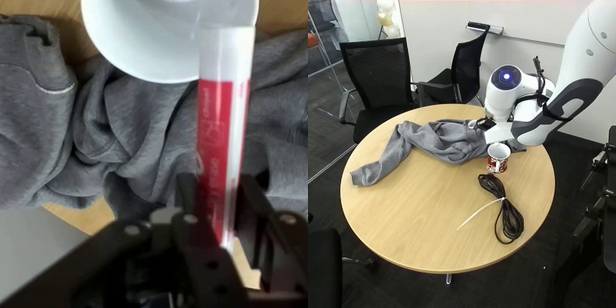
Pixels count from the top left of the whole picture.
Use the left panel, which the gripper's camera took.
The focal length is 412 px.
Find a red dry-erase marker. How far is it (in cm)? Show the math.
Position in the image: (223, 126)
Edges: (196, 135), (244, 139)
Apparent size = √((244 - 196)² + (139 - 135)²) = 48 px
Actual size ≈ 1.7 cm
Distance = focal length × actual size / apparent size = 412 × 1.7 / 48 = 14.6 cm
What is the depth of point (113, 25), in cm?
24.9
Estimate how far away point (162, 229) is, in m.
0.13
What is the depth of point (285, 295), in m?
0.10
